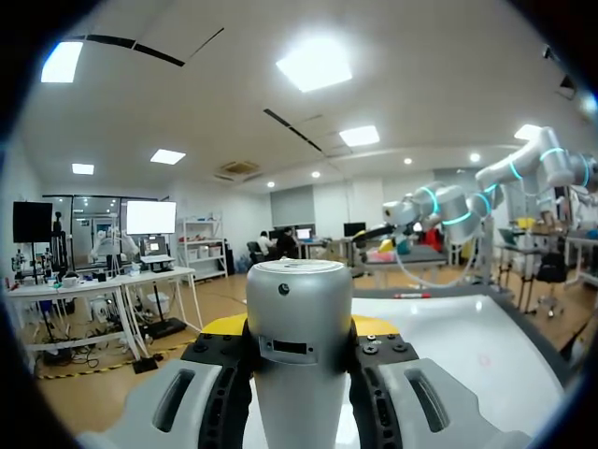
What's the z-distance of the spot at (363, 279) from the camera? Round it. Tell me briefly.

386 cm, roughly.

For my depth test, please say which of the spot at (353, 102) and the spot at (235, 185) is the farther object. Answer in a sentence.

The spot at (235, 185) is deeper.

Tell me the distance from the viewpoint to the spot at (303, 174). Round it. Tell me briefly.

Roughly 487 cm from the viewpoint.

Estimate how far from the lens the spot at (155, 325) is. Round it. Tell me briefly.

Depth: 162 cm.

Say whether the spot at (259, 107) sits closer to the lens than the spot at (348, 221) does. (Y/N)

Y.

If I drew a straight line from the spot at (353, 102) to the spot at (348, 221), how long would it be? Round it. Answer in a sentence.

They're about 364 cm apart.

